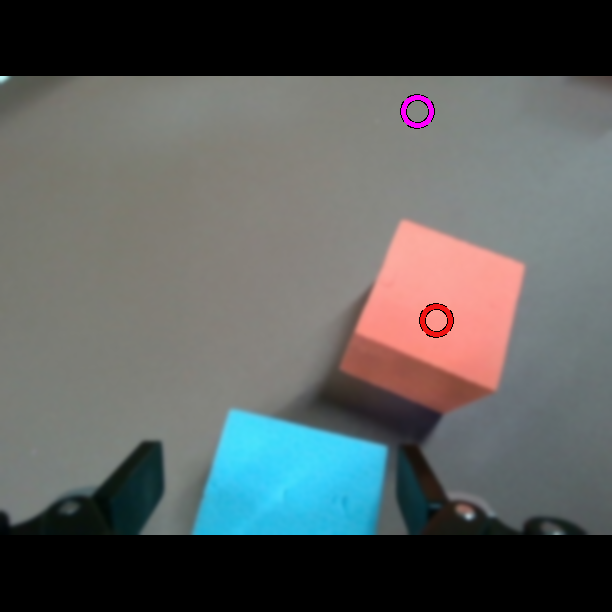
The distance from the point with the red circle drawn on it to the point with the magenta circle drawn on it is 205 millimetres.
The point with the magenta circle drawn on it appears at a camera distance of 300 millimetres.
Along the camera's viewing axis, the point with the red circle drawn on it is 164 millimetres out.
